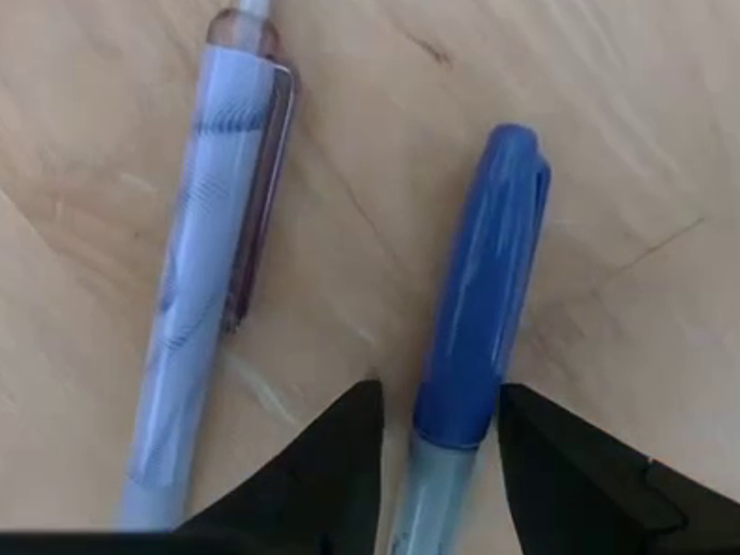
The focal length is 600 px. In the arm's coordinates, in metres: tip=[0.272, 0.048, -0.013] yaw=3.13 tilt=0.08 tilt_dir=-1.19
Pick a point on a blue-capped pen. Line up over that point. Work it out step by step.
Blue-capped pen: pixel (478, 319)
Where the gripper would land: (436, 404)
Offset right in the picture ≈ 0.006 m
Offset up in the picture ≈ 0.019 m
Picture right, in the arm's axes = (cos(yaw), sin(yaw)) = (cos(3.13), sin(3.13)) = (-1.000, 0.012)
Picture up, in the arm's axes = (-sin(yaw), cos(yaw)) = (-0.012, -1.000)
Move = offset right * picture right + offset up * picture up = 0.006 * (-1.000, 0.012) + 0.019 * (-0.012, -1.000) = (-0.006, -0.019) m
Goal = tip + move = (0.272, 0.048) + (-0.006, -0.019) = (0.266, 0.029) m
Length of the move = sqrt((-0.006)^2 + (-0.019)^2) = 0.01992 m
Already lined up (within 0.02 m)? 0.01992 < 0.02, so yes
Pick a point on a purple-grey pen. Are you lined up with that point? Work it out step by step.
Purple-grey pen: pixel (205, 284)
Where the gripper would land: (436, 404)
Offset right in the picture ≈ -0.038 m
Offset up in the picture ≈ 0.024 m
Picture right, in the arm's axes = (cos(yaw), sin(yaw)) = (cos(3.13), sin(3.13)) = (-1.000, 0.012)
Picture up, in the arm's axes = (-sin(yaw), cos(yaw)) = (-0.012, -1.000)
Move = offset right * picture right + offset up * picture up = -0.038 * (-1.000, 0.012) + 0.024 * (-0.012, -1.000) = (0.038, -0.024) m
Goal = tip + move = (0.272, 0.048) + (0.038, -0.024) = (0.310, 0.024) m
Length of the move = sqrt(0.038^2 + (-0.024)^2) = 0.045 m
Lined up (within 0.02 m)? 0.045 >= 0.02, so no
